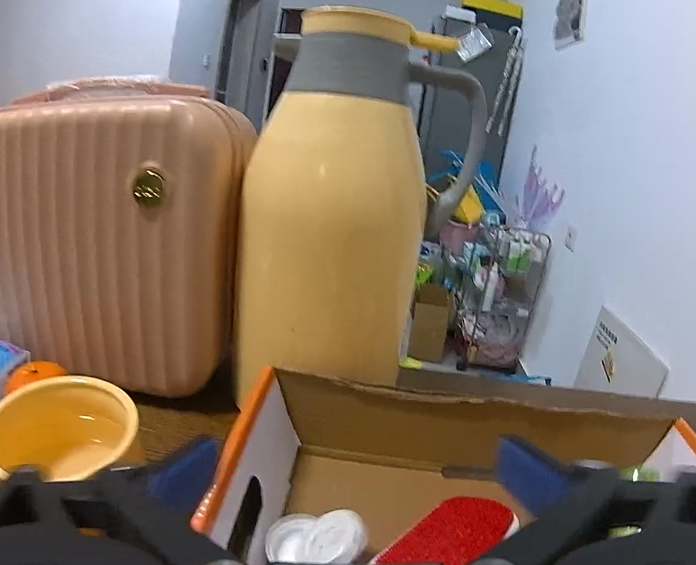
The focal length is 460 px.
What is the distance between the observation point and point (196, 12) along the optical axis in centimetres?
236.0

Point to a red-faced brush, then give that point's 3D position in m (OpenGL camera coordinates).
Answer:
(447, 530), at (0.052, -0.130, -0.212)

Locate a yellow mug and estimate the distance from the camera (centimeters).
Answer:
(55, 444), 23.0 centimeters

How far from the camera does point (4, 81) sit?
2214 millimetres

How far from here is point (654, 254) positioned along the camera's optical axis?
3.555 feet

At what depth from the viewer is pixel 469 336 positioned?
6.654 feet

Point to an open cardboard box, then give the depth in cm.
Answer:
(472, 426), 30.3 cm

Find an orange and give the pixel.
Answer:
(34, 372)

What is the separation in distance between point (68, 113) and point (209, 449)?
0.893 ft

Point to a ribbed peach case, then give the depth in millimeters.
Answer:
[81,249], 297 millimeters

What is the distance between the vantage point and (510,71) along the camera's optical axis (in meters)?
2.536

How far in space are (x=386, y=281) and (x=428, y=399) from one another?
89 mm

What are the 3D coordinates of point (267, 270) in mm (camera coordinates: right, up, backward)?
(-55, 9, -312)

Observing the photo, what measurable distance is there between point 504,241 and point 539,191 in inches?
17.26

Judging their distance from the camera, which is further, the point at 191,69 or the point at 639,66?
the point at 191,69

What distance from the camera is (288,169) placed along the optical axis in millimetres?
294

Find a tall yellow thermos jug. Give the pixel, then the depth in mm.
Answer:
(329,236), 301 mm

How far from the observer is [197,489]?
0.116 m

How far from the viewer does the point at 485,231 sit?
206.7 cm

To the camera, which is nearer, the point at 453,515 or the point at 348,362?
the point at 453,515

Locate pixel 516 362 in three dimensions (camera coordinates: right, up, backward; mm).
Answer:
(784, -364, -2001)

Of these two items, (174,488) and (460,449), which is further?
(460,449)

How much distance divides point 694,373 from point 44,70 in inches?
135.15
